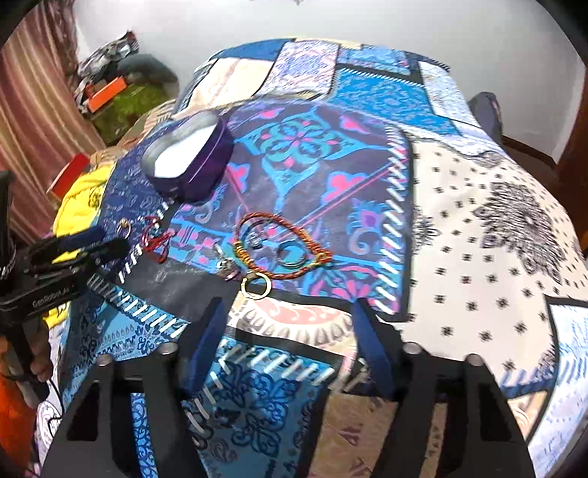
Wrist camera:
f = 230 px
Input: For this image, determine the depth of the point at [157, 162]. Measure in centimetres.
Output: 21 cm
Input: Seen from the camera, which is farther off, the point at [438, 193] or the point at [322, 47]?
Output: the point at [322, 47]
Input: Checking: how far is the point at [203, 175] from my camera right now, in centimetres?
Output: 19 cm
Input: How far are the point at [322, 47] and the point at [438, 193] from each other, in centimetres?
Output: 61 cm
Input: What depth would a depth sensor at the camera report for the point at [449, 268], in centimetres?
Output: 13 cm
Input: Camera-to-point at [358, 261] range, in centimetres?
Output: 16 cm
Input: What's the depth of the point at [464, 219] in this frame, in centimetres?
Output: 15 cm
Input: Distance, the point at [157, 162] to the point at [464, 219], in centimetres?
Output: 30 cm
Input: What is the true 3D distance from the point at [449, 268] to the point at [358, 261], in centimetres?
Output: 7 cm
